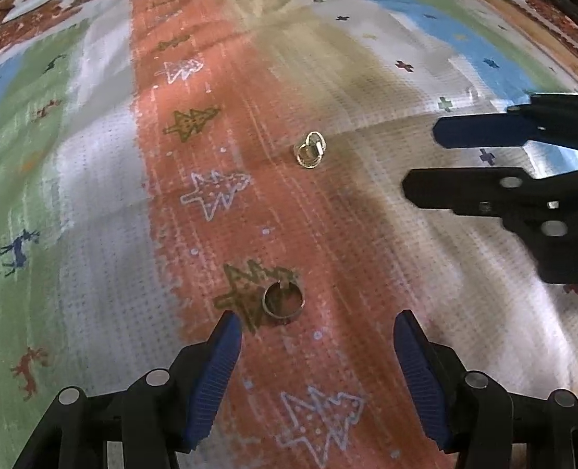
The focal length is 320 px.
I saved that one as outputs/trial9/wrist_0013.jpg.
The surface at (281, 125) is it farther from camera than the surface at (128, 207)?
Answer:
Yep.
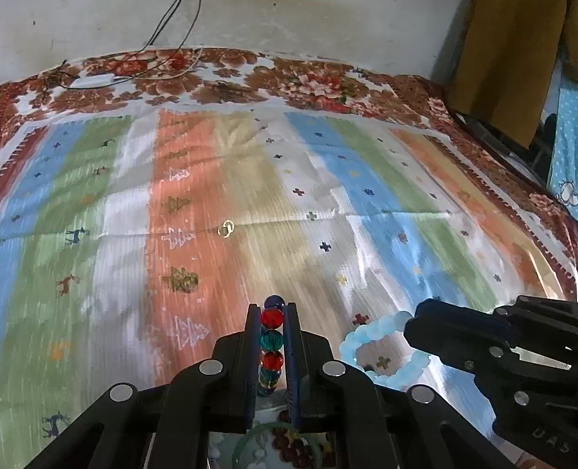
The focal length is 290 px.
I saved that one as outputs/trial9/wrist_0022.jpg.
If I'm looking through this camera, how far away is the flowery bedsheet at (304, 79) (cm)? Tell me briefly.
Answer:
About 86.7 centimetres from the camera.
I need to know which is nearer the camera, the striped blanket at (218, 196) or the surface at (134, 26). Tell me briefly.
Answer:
The striped blanket at (218, 196), it seems.
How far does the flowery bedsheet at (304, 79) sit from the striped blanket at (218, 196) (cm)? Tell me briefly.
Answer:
Close to 66.5 centimetres.
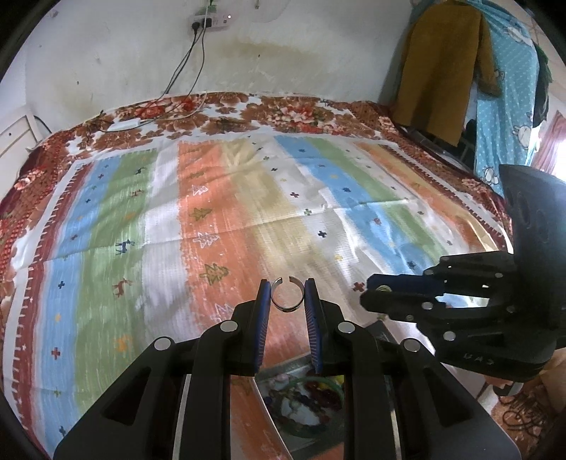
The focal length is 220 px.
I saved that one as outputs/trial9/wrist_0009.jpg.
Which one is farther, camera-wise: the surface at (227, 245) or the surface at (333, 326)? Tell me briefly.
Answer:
The surface at (227, 245), by depth.
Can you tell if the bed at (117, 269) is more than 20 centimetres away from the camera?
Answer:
Yep.
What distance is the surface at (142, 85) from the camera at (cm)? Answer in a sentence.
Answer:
It's 61.4 centimetres away.
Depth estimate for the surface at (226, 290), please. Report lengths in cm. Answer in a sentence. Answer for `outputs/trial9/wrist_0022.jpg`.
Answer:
It's 30.8 centimetres away.
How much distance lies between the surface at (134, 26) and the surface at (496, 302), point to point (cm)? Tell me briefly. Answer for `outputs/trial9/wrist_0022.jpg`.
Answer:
Roughly 121.5 centimetres.
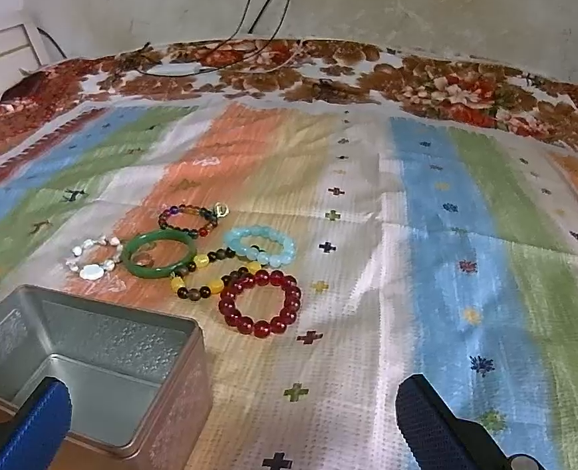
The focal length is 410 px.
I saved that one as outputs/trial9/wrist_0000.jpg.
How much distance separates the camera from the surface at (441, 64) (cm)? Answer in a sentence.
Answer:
The camera is 96.4 centimetres from the surface at (441, 64).
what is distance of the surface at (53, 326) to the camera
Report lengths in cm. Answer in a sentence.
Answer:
It's 24.5 centimetres away.
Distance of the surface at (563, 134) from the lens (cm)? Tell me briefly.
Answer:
78.0 centimetres.
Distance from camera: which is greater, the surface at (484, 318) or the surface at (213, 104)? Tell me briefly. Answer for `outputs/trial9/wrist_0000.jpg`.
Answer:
Farther: the surface at (213, 104)
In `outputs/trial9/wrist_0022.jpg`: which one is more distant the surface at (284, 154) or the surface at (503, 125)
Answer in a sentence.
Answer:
The more distant is the surface at (503, 125).
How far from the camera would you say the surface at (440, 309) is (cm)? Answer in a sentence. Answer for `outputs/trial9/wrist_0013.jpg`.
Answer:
It's roughly 14.8 centimetres from the lens.
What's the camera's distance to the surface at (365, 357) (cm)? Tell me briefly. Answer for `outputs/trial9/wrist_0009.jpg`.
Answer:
About 6.0 centimetres.
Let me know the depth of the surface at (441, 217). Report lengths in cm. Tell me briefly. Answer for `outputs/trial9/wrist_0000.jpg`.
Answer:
Close to 44.6 centimetres.
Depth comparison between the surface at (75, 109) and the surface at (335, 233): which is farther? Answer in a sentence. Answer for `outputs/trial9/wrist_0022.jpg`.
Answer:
The surface at (75, 109) is the farther one.
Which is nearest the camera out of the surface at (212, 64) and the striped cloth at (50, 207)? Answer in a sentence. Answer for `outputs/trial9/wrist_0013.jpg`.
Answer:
The striped cloth at (50, 207) is closer.
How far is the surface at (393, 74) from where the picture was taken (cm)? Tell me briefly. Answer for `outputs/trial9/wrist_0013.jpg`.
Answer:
Estimated at 24.0 centimetres.
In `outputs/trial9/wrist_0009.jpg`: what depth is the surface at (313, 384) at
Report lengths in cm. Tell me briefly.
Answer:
About 19.1 centimetres from the camera.
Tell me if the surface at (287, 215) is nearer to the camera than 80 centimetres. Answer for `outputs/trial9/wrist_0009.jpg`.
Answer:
Yep.
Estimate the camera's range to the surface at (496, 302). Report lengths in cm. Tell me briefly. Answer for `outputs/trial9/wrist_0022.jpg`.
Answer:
Looks like 38.0 centimetres.
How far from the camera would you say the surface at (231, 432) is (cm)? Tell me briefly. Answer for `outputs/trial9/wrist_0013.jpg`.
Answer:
Looks like 11.7 centimetres.
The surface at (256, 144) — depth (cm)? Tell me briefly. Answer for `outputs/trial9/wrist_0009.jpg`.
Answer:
About 61.1 centimetres.
